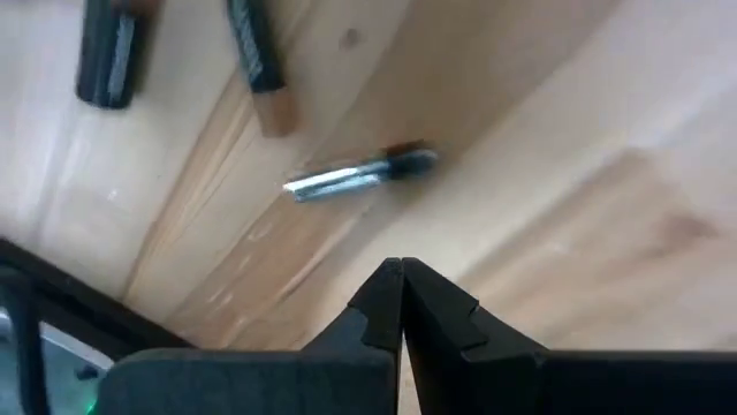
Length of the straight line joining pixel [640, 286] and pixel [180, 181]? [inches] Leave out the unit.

6.7

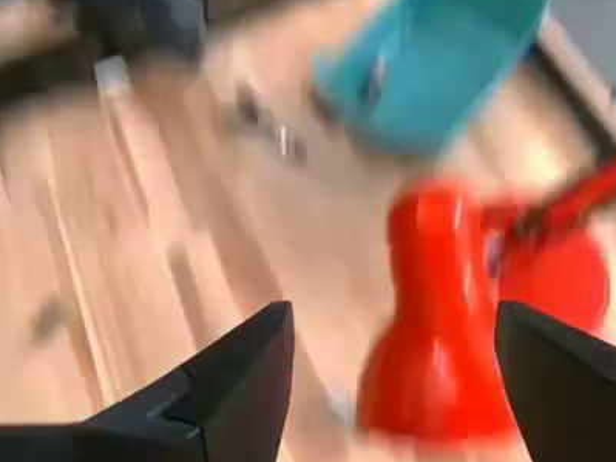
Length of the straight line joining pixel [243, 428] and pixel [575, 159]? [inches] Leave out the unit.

18.7

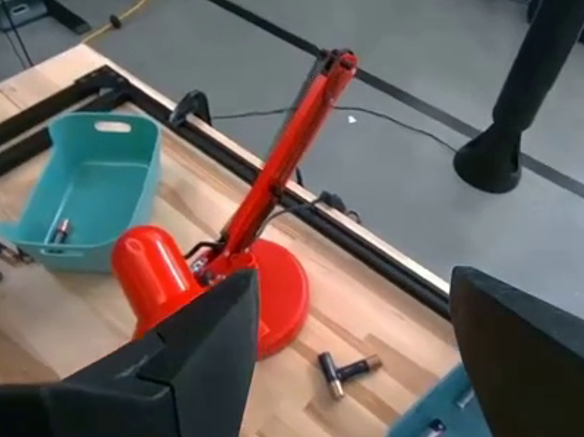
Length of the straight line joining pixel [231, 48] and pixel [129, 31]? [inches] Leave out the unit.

21.6

